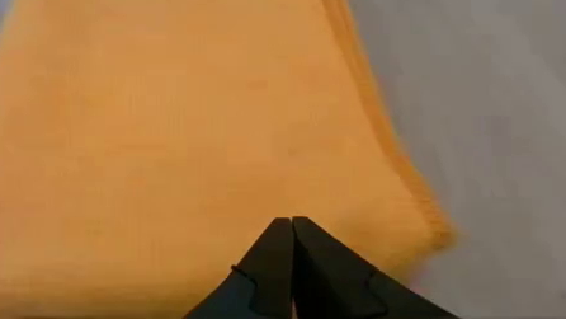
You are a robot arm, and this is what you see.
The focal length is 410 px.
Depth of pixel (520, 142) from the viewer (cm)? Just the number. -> 16.0
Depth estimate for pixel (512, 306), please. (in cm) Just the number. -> 12.3
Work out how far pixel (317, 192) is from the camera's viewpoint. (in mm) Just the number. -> 139
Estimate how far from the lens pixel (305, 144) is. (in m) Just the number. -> 0.151
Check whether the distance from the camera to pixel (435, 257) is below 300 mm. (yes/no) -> Yes
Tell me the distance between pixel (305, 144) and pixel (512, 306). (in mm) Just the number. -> 80
